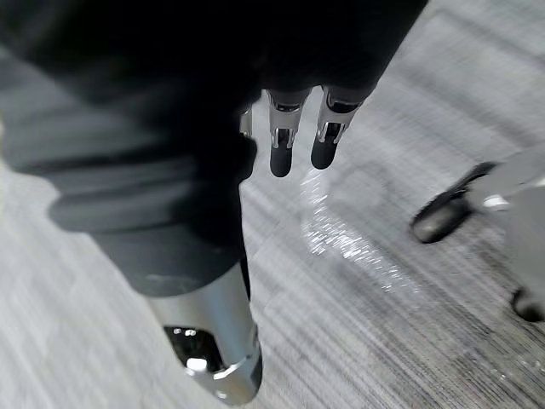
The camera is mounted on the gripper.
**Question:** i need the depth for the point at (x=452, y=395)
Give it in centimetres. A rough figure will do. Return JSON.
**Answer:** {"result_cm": 50}

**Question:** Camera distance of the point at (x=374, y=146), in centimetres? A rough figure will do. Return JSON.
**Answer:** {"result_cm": 58}

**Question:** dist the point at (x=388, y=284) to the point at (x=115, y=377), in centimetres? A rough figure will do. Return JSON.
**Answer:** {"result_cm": 85}

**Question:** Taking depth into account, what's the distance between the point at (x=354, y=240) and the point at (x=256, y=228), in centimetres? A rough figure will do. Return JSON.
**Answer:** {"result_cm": 24}

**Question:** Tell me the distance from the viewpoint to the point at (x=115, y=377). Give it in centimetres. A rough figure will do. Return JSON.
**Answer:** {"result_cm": 79}

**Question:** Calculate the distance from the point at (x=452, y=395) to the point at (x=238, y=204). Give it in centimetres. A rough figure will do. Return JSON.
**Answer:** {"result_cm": 67}

